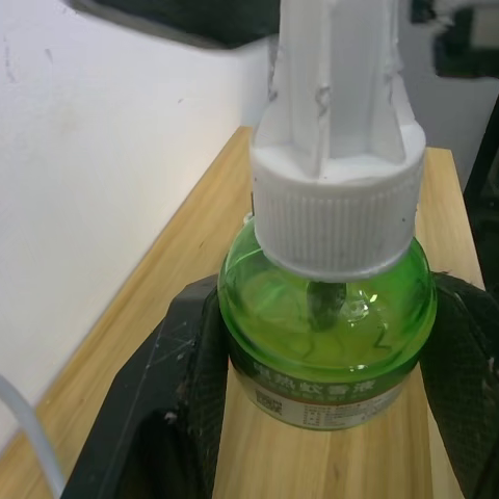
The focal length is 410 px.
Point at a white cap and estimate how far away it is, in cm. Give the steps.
Location: (338, 145)
Opposite edges: (253, 140), (424, 140)
Span in pixels = 424 - 253 = 171 px
Physical span ≈ 2.5 cm
Distance from the camera = focal length · physical span / span in pixels = 410 · 2.5 / 171 = 6.0 cm
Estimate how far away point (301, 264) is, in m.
0.062
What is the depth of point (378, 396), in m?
0.074
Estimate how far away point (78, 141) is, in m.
0.276
